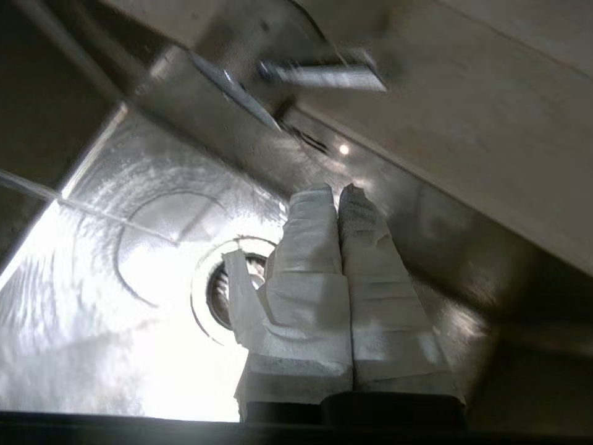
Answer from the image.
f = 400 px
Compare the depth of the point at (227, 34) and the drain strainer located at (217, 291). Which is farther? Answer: drain strainer located at (217, 291)
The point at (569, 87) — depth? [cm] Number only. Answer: 20.6
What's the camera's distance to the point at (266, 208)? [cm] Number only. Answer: 42.9
